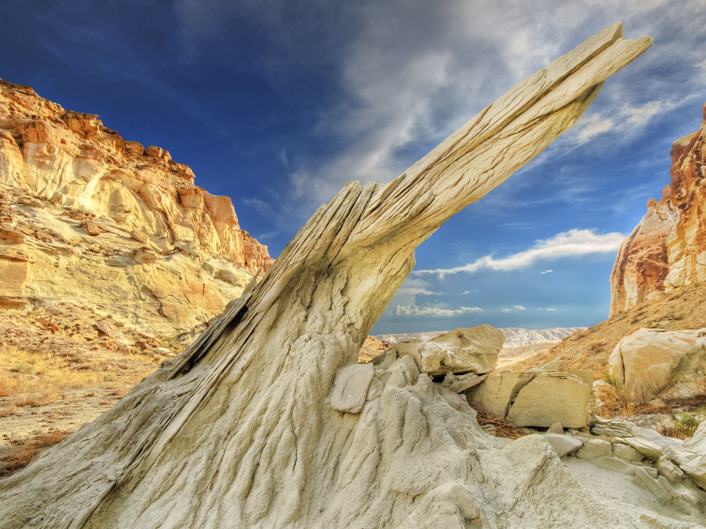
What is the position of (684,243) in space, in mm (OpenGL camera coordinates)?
(28494, 1782, -28503)

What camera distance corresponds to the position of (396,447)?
12.0 ft

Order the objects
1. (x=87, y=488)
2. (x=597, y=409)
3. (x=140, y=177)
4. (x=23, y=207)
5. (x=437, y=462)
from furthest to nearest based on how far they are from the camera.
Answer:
(x=140, y=177), (x=23, y=207), (x=597, y=409), (x=87, y=488), (x=437, y=462)

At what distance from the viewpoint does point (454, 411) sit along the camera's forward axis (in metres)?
4.12

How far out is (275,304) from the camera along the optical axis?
17.6ft

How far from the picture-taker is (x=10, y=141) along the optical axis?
26341 mm

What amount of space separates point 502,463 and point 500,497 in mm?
386

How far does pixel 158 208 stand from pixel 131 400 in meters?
34.2

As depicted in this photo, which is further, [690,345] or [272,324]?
[690,345]

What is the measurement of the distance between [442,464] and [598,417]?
450 centimetres

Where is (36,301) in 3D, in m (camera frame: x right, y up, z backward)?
(-18.35, -2.15, -19.91)

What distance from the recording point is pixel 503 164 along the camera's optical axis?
4524 millimetres

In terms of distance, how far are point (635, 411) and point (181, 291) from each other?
90.2 ft

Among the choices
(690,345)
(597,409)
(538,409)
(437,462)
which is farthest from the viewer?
(690,345)

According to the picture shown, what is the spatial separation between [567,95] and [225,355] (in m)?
5.71

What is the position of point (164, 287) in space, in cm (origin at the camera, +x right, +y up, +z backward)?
(-1428, -172, -2578)

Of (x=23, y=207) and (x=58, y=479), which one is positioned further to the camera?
(x=23, y=207)

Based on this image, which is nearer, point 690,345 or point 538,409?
point 538,409

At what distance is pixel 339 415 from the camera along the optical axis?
14.0 ft

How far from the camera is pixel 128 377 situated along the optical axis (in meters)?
15.7

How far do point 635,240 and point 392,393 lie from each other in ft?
161

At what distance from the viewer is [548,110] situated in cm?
423

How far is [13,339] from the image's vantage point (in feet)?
51.6
